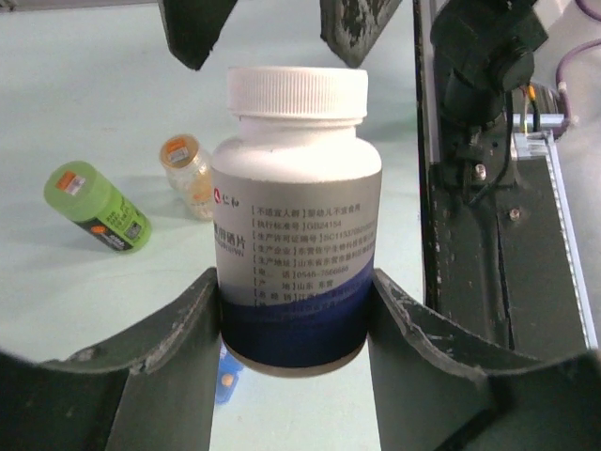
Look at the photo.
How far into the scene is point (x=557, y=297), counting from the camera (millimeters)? It's roughly 352 mm from the lens.
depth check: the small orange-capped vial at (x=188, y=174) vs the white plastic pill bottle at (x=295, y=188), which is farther The farther one is the small orange-capped vial.
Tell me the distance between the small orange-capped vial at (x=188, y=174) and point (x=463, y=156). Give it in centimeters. ~27.4 cm
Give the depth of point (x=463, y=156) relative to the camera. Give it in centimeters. 41.2 cm.
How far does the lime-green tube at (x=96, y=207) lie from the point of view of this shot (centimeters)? 36.2 cm from the camera.
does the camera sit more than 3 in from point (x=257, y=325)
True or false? true
